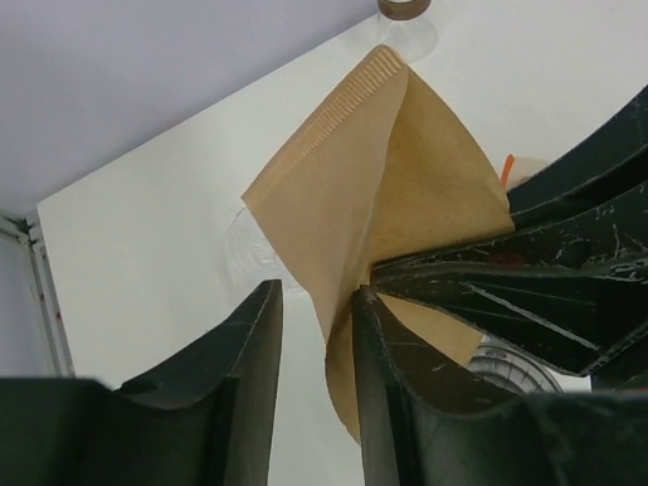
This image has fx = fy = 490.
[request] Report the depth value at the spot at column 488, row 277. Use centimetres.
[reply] about 16 centimetres
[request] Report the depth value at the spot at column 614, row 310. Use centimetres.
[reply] about 15 centimetres
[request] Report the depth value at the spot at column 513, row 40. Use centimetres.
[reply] about 67 centimetres
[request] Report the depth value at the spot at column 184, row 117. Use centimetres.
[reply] about 76 centimetres
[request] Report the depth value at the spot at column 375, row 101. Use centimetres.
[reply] about 13 centimetres
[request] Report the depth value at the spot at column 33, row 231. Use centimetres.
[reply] about 77 centimetres
